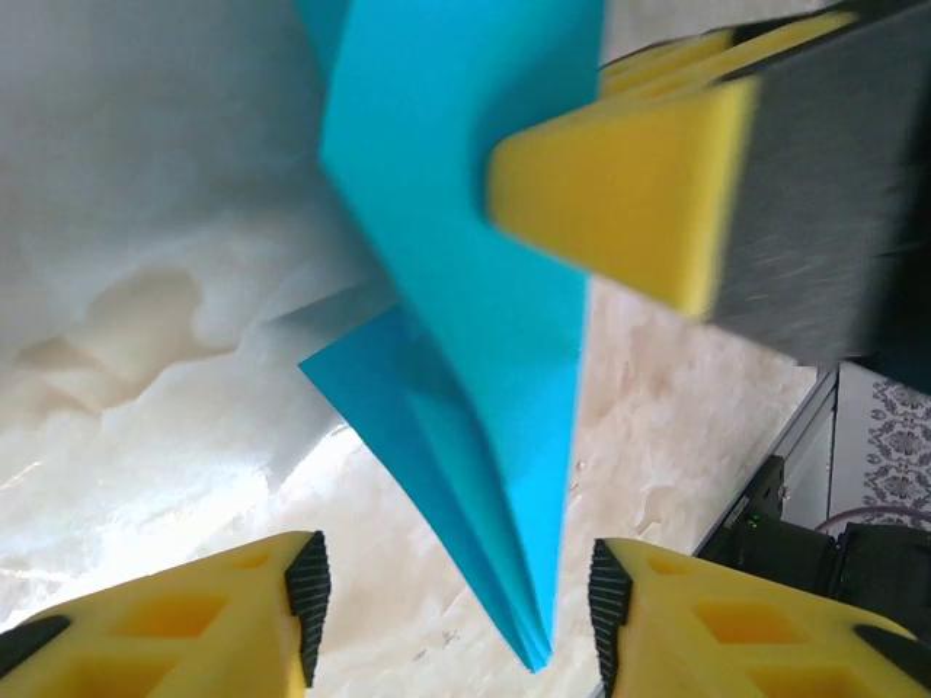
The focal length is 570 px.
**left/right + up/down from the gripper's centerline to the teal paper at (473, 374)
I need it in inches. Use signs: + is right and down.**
[+0.1, -0.8]

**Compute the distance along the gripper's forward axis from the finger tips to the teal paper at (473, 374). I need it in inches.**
1.0

